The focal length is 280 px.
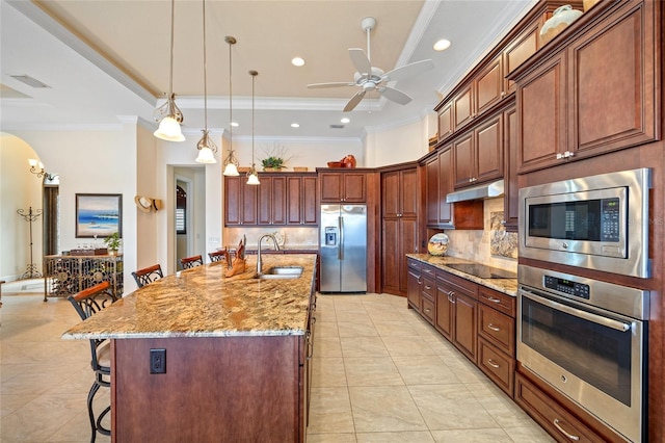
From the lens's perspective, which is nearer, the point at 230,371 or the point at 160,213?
the point at 230,371

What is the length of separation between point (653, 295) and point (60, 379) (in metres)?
4.08

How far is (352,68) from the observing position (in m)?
3.62

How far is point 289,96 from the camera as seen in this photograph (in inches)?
172

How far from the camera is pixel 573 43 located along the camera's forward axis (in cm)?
151

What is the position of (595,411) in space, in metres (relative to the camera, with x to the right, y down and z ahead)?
(1.32, 0.95, 1.38)

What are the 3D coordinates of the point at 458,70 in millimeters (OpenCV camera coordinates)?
(1540, -1844, 3379)

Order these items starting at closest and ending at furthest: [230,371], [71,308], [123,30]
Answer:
[230,371] → [123,30] → [71,308]

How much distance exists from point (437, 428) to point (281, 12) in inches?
145

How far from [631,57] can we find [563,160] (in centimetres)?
52

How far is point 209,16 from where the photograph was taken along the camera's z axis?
2.72 metres

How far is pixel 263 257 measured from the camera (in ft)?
12.1

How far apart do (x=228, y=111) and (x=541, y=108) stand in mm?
4317

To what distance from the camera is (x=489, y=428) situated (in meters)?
1.86

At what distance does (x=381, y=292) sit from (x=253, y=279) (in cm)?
343

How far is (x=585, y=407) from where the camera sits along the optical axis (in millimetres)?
1440

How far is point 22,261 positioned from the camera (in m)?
6.25

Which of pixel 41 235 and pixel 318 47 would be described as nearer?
pixel 318 47

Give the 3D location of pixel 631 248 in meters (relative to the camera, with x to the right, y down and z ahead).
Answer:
(1.31, 0.12, 1.22)

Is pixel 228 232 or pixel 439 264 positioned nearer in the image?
pixel 439 264

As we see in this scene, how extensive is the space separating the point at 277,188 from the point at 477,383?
14.7 feet

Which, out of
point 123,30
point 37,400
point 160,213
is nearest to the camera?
point 37,400

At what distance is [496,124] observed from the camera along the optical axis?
2.46 m
